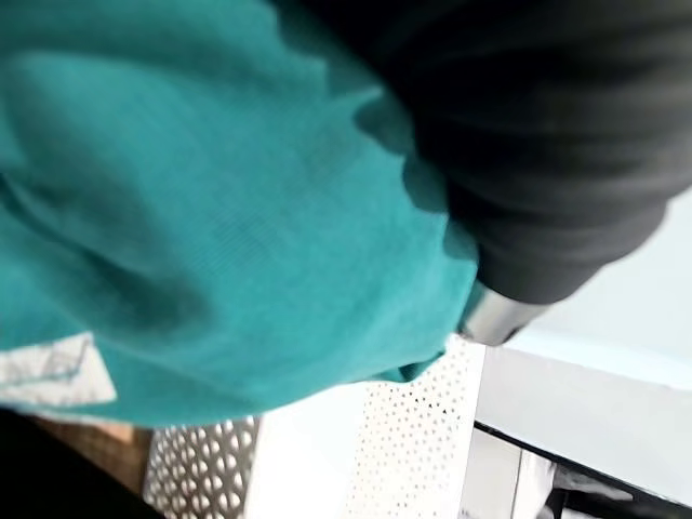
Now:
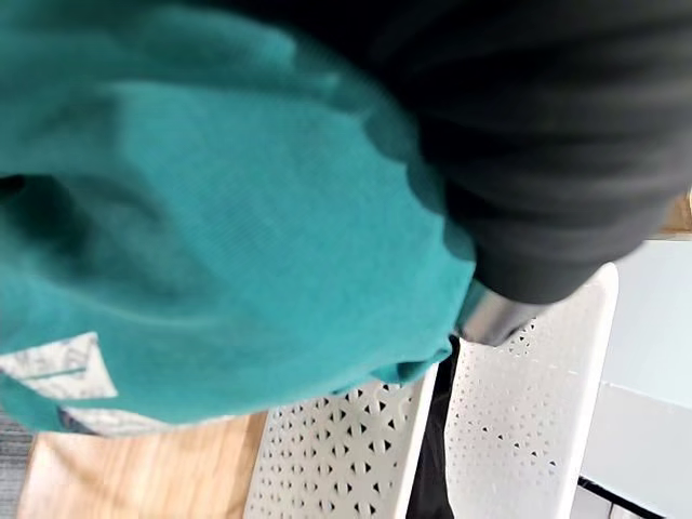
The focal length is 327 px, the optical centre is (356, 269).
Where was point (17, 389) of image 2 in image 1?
out of view
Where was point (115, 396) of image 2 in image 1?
on the gripper
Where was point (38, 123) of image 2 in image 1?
out of view
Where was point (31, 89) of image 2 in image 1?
out of view
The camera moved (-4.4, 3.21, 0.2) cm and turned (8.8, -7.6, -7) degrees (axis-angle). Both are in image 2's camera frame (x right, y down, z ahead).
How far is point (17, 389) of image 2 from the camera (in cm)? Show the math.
Same point in image 1: out of view, so can't triangulate
Depth by eye: about 7.1 cm
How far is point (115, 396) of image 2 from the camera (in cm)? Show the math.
Same point in image 1: it moves with the camera, so can't triangulate
Depth by eye: about 7.1 cm
